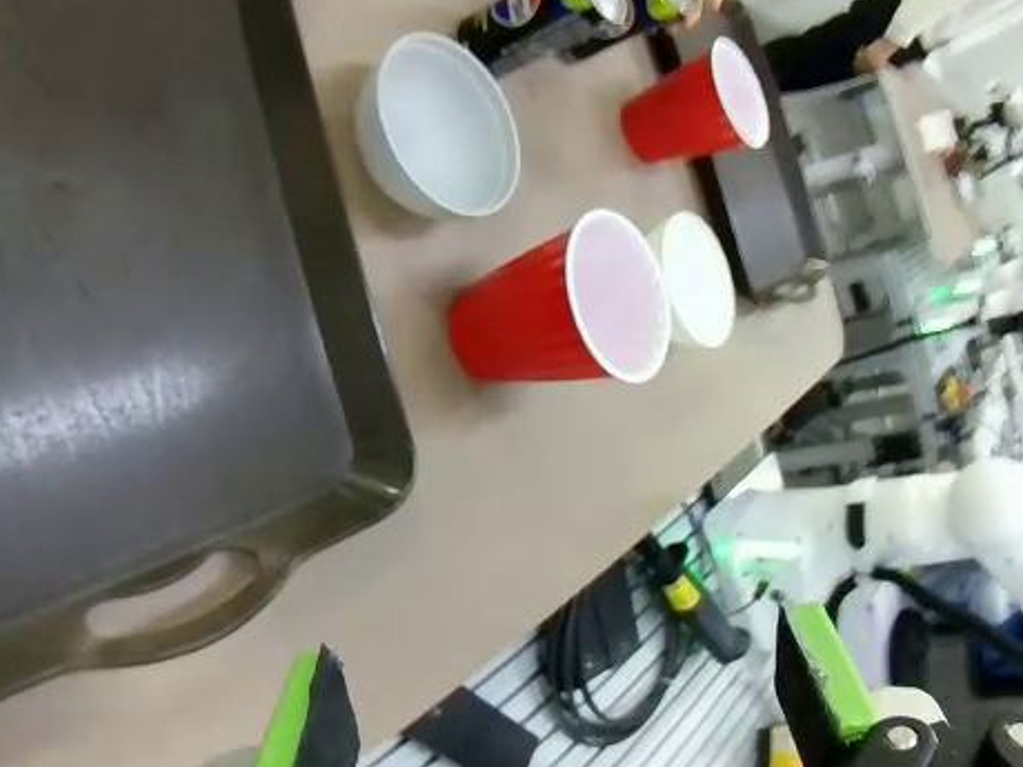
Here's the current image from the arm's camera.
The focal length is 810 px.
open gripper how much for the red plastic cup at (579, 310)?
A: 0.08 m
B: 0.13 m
A
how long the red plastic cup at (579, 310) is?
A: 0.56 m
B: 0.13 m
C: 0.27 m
B
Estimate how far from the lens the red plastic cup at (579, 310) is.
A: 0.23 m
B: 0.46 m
B
